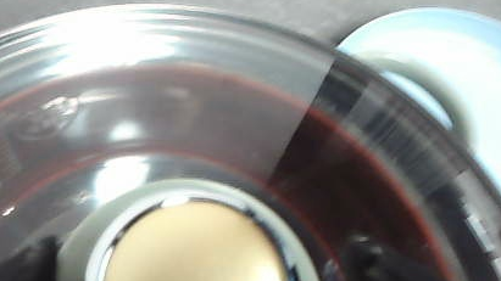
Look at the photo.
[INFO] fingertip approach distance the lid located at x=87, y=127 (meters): 0.094
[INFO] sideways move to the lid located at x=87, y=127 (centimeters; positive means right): -4.6
